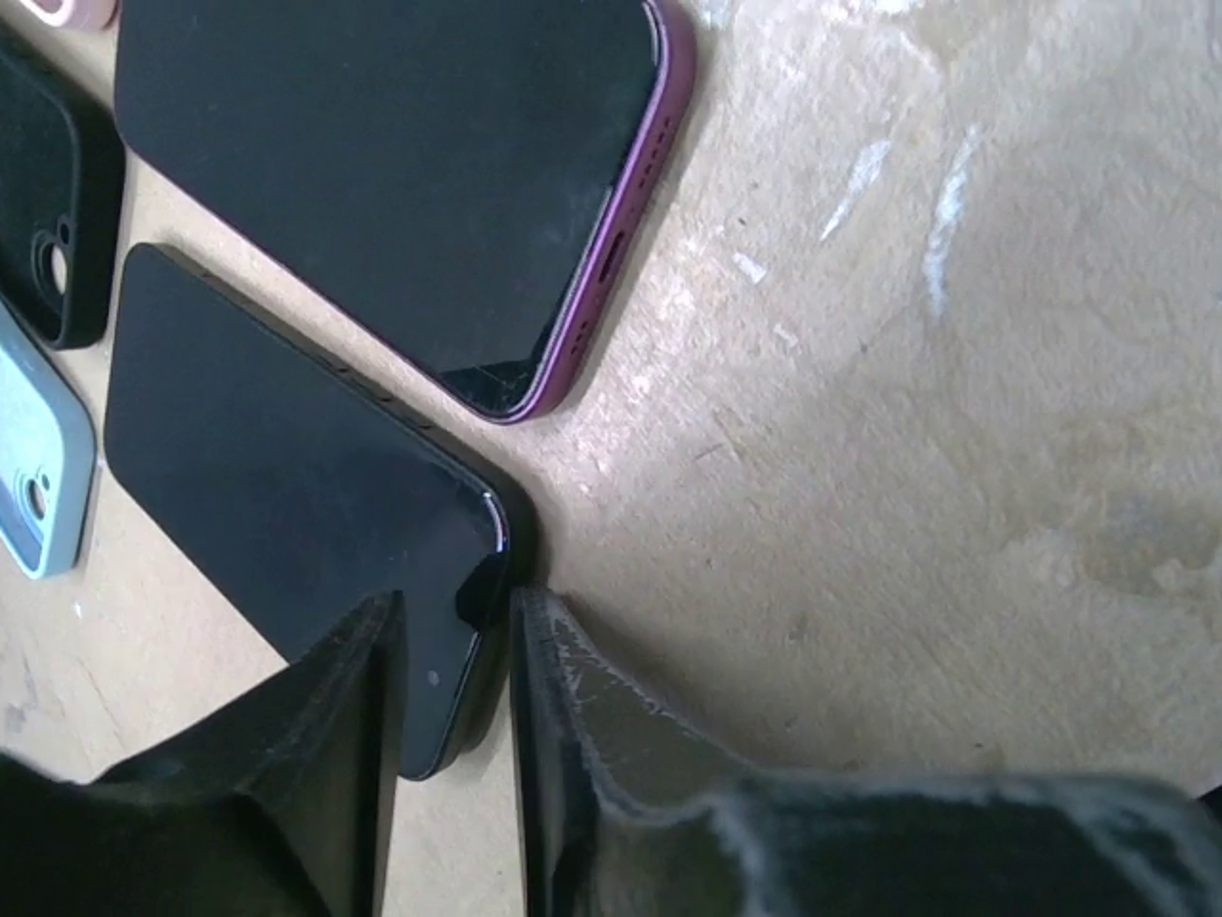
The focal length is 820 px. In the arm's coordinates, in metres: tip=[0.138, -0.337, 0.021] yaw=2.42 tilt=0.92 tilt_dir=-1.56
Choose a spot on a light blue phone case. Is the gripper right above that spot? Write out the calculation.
Light blue phone case: pixel (8, 411)
Going straight down, the gripper lands at: (482, 597)
Error right in the picture ≈ -0.240 m
Error up in the picture ≈ 0.013 m
Picture right, in the arm's axes = (cos(yaw), sin(yaw)) = (cos(2.42), sin(2.42)) = (-0.751, 0.661)
Picture up, in the arm's axes = (-sin(yaw), cos(yaw)) = (-0.661, -0.751)
Move = error right × picture right + error up × picture up = -0.240 × (-0.751, 0.661) + 0.013 × (-0.661, -0.751) = (0.172, -0.168) m
New position = tip + move = (0.138, -0.337) + (0.172, -0.168) = (0.310, -0.505) m
Distance to move = √(0.172² + (-0.168)²) = 0.240 m
Lined up (within 0.02 m)? 0.240 ≥ 0.02, so no
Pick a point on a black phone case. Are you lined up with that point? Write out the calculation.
Black phone case: pixel (8, 134)
Going straight down, the gripper lands at: (482, 597)
Error right in the picture ≈ -0.202 m
Error up in the picture ≈ 0.105 m
Picture right, in the arm's axes = (cos(yaw), sin(yaw)) = (cos(2.42), sin(2.42)) = (-0.751, 0.661)
Picture up, in the arm's axes = (-sin(yaw), cos(yaw)) = (-0.661, -0.751)
Move = error right × picture right + error up × picture up = -0.202 × (-0.751, 0.661) + 0.105 × (-0.661, -0.751) = (0.082, -0.212) m
New position = tip + move = (0.138, -0.337) + (0.082, -0.212) = (0.220, -0.549) m
Distance to move = √(0.082² + (-0.212)²) = 0.227 m
Lined up (within 0.02 m)? 0.227 ≥ 0.02, so no
